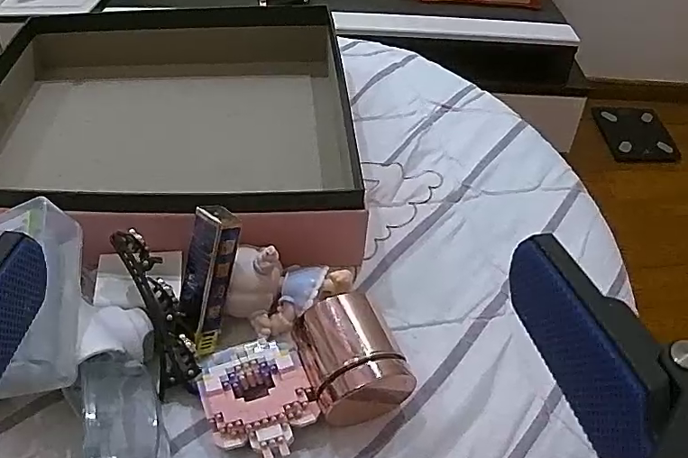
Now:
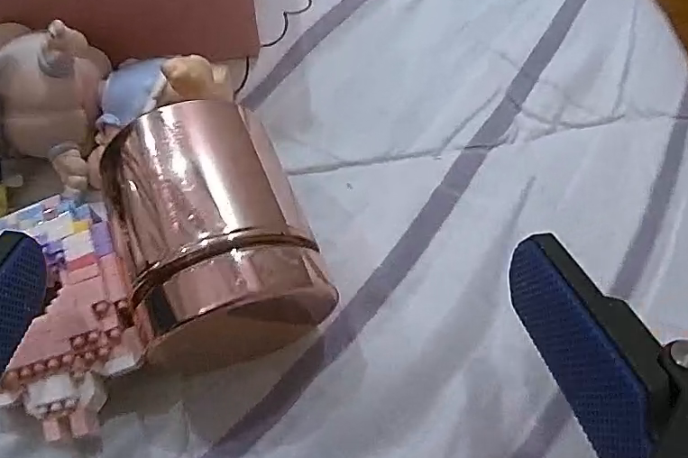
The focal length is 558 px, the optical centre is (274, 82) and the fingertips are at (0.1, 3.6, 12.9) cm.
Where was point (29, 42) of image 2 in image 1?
[248, 255]
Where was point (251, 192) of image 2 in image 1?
[376, 335]
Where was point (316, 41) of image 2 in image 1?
[395, 258]
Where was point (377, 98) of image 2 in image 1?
[428, 291]
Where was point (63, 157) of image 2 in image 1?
[259, 317]
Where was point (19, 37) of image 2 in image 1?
[236, 250]
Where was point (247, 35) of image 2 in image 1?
[358, 254]
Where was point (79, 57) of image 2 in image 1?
[275, 265]
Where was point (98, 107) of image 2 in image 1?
[280, 292]
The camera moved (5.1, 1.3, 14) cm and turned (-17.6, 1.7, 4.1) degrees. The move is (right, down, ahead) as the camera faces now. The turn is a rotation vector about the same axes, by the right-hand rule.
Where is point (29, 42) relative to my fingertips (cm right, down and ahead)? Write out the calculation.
In image 1: (248, 255)
Lens distortion: too large to triangulate
Estimated depth ≈ 14.9 cm
Right of the camera ≈ -7.0 cm
Down from the camera ≈ -1.1 cm
From the fingertips = (right, down, depth) - fingertips = (-7.0, -1.1, 14.9) - (0.1, 3.6, 12.9) = (-7.1, -4.7, 2.0) cm
Between the fingers? no
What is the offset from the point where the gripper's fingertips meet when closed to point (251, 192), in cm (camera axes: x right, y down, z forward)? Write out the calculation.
In image 1: (376, 335)
Lens distortion: too large to triangulate
Estimated depth ≈ 11.7 cm
Right of the camera = (x - centre x) * depth / focal length = (251 - 274) * 11.7 / 558 = -0.5 cm
Down from the camera = (y - centre y) * depth / focal length = (192 - 82) * 11.7 / 558 = 2.3 cm
From the fingertips = (right, down, depth) - fingertips = (-0.5, 2.3, 11.7) - (0.1, 3.6, 12.9) = (-0.6, -1.3, -1.2) cm
Between the fingers? maybe
